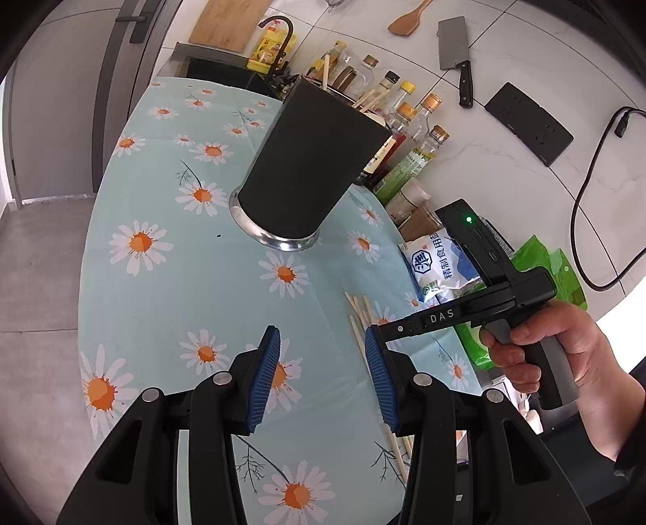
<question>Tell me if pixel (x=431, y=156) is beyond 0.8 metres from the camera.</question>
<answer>no</answer>
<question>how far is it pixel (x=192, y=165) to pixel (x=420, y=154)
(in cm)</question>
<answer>About 39.3 centimetres, straight-line.</answer>
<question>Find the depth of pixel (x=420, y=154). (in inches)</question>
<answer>It's 16.4 inches away.</answer>
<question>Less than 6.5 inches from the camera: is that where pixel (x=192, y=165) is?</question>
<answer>no</answer>
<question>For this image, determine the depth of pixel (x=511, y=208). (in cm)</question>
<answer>Around 33.9 centimetres.</answer>
